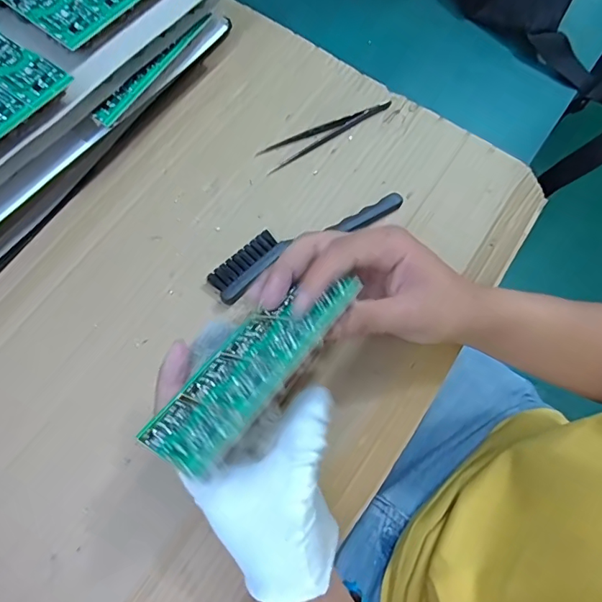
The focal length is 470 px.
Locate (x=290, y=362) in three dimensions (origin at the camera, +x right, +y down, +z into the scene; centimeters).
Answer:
(-0.6, 3.3, 24.9)

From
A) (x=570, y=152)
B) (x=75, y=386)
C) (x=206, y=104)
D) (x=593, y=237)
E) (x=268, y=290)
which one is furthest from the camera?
(x=593, y=237)

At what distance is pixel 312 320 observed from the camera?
0.867ft

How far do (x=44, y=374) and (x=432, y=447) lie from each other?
38.4cm

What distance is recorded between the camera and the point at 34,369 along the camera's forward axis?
329 millimetres

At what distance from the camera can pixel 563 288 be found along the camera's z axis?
4.527ft

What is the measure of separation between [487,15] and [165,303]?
418mm

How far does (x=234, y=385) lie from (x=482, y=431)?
1.173ft

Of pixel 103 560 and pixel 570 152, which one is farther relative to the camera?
pixel 570 152

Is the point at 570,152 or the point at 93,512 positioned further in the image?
the point at 570,152

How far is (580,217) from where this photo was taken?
1.330 m

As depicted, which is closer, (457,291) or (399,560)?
(457,291)

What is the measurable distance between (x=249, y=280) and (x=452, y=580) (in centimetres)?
28.5

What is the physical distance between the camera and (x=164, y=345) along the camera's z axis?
1.145 ft

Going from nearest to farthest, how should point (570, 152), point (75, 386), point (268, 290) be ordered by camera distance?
point (268, 290)
point (75, 386)
point (570, 152)

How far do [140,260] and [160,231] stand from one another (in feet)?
0.092

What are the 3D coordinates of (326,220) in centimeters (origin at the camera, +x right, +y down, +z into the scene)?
(2.1, -6.7, 39.1)

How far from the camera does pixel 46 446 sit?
31.5cm

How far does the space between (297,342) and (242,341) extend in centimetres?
4.6

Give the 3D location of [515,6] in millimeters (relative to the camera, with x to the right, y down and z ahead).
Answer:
(203, -279, 451)

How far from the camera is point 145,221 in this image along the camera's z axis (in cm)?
37.3

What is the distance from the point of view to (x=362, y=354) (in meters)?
0.356

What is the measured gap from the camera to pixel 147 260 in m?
0.367
